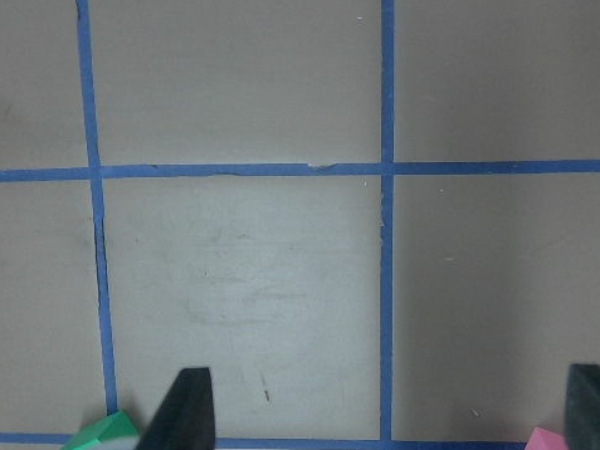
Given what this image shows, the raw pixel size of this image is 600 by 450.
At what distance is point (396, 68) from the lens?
0.457m

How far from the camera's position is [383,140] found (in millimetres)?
466

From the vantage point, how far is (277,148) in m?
0.478

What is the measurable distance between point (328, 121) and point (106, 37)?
7.46 inches

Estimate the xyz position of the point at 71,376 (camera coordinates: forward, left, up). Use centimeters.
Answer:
(53.0, 20.0, -13.3)

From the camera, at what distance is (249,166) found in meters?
0.483

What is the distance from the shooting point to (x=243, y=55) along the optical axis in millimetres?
472

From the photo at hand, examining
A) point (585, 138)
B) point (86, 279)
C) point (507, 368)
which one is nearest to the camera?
point (585, 138)

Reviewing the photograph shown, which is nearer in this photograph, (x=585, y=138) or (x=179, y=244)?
(x=585, y=138)

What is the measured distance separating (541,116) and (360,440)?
0.309 meters

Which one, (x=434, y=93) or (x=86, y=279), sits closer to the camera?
(x=434, y=93)

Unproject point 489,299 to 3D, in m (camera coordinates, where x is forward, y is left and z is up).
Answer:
(0.472, -0.156, -0.061)

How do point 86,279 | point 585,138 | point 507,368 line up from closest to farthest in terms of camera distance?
point 585,138, point 507,368, point 86,279

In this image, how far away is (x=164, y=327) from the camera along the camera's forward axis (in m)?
0.513

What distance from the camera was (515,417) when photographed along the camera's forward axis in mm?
483

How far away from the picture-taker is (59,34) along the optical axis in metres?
0.489

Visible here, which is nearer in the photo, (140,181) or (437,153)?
(437,153)

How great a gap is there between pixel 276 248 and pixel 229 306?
64 millimetres

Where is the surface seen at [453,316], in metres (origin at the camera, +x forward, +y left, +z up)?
(0.478, -0.127, -0.076)

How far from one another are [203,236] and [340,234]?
0.375 feet

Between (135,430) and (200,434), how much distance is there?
431 mm

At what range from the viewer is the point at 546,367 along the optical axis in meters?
0.473

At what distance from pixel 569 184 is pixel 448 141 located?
0.101 meters
